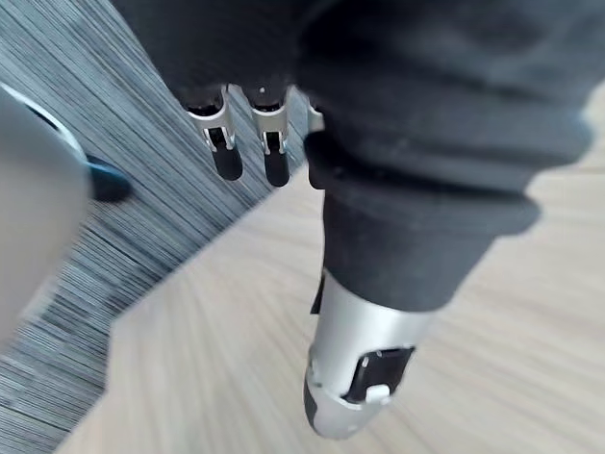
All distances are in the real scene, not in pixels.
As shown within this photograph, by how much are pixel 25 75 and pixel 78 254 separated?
0.300m

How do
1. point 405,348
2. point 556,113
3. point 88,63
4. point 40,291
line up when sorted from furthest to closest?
point 88,63
point 40,291
point 405,348
point 556,113

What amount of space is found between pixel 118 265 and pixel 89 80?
0.331 metres

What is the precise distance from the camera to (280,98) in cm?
12.8

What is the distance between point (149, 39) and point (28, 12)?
642 millimetres

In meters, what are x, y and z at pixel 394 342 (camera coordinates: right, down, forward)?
(0.020, 0.025, 0.062)

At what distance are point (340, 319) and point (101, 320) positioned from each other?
0.659m

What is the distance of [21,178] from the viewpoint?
0.089 m

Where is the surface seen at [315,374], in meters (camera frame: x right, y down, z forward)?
(0.003, 0.039, 0.076)

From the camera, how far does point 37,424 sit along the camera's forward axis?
534 millimetres

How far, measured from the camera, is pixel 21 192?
9.0cm

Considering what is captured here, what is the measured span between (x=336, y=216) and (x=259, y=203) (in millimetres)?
649

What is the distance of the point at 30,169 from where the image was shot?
92 millimetres

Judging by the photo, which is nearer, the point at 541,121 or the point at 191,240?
the point at 541,121

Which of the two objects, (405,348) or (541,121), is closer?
(541,121)

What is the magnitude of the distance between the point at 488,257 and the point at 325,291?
222 mm

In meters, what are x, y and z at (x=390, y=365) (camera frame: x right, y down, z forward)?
(0.020, 0.032, 0.066)

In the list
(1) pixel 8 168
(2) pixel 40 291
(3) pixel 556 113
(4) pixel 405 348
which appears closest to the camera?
(3) pixel 556 113

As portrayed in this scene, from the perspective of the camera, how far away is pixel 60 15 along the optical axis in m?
0.489

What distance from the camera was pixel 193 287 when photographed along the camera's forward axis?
53.9cm

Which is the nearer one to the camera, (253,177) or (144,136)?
(144,136)

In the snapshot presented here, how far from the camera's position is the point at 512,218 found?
48 mm

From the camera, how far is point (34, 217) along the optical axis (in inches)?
3.75
